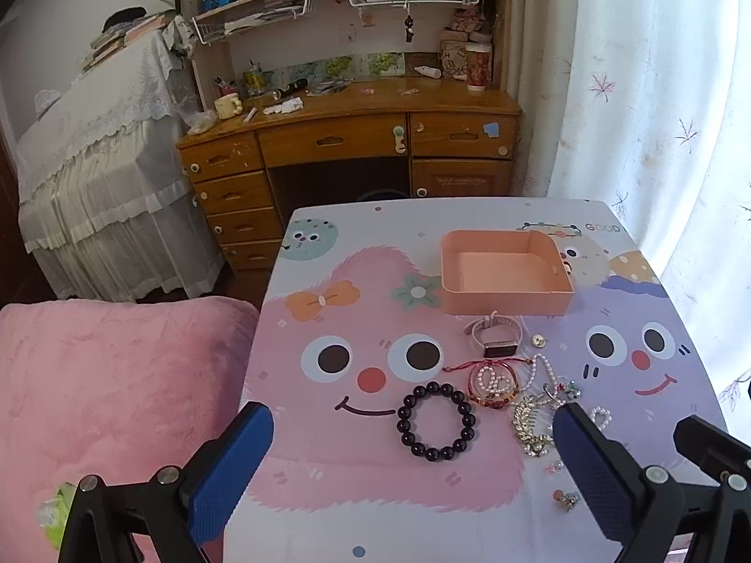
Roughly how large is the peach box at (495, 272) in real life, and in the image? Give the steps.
Actual span ≈ 18.6 cm
Endpoints: (441, 272), (566, 273)
Span in the image = √((566 - 441)² + (273 - 272)²) = 125 px
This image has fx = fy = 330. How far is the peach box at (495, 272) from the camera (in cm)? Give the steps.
Depth = focal length · actual span / span in the image = 330 · 18.6 / 125 = 49.1 cm
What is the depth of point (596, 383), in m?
0.374
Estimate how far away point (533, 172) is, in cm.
87.1
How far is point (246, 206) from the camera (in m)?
1.123
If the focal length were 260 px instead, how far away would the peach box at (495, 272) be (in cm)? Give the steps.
Depth = focal length · actual span / span in the image = 260 · 18.6 / 125 = 38.7 cm
